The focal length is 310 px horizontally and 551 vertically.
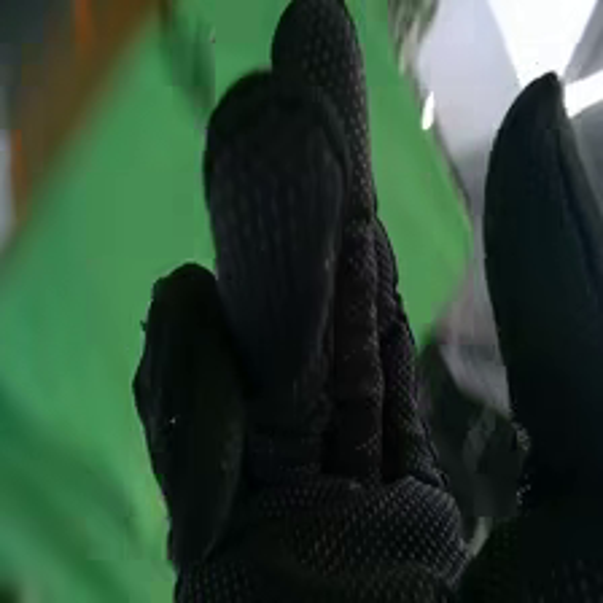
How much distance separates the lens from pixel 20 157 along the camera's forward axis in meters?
0.301

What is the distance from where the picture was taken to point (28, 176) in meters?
0.325

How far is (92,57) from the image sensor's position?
1.067ft
